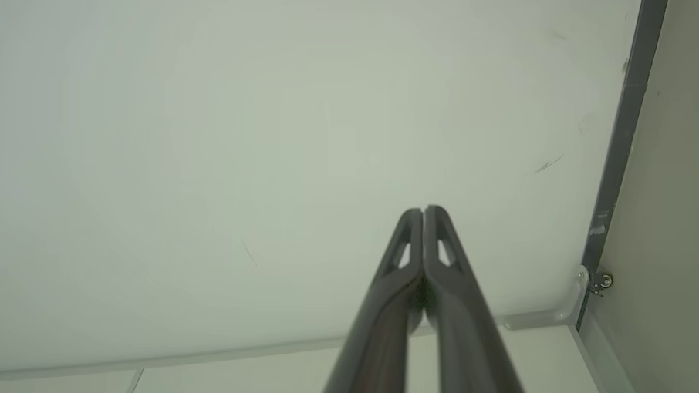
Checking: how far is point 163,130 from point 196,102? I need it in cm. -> 8.7
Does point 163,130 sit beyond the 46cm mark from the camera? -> Yes
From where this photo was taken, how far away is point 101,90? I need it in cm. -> 68.3
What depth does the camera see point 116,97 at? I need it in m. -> 0.690
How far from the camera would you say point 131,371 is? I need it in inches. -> 42.4
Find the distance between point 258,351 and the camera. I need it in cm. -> 105.8
